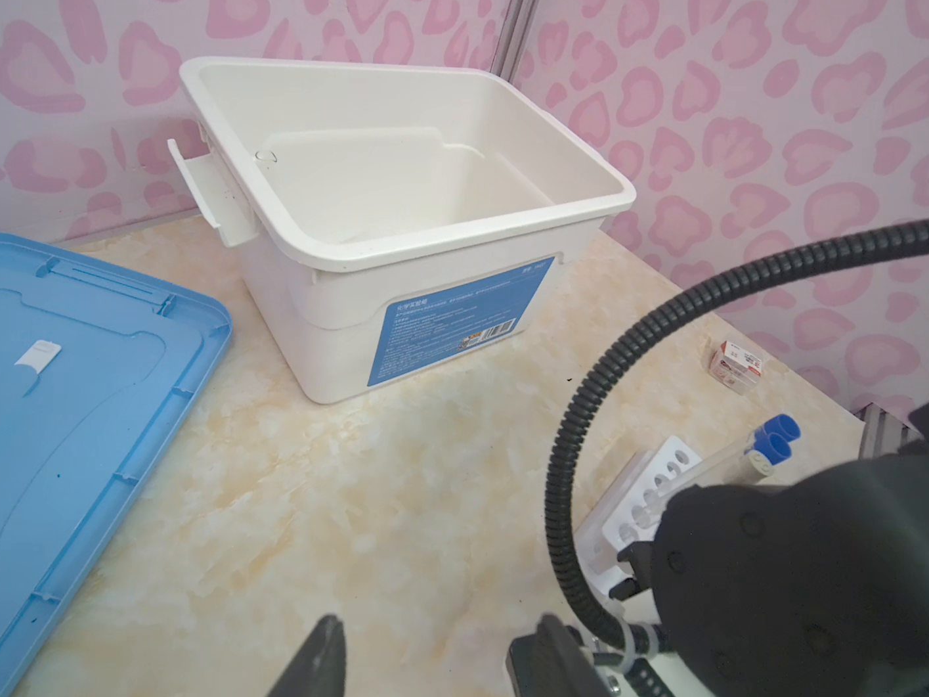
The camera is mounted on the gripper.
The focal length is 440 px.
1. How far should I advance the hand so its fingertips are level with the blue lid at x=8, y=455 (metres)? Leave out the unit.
0.187
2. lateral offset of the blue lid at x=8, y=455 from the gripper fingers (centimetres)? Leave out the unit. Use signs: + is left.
28.4
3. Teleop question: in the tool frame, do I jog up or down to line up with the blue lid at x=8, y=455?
down
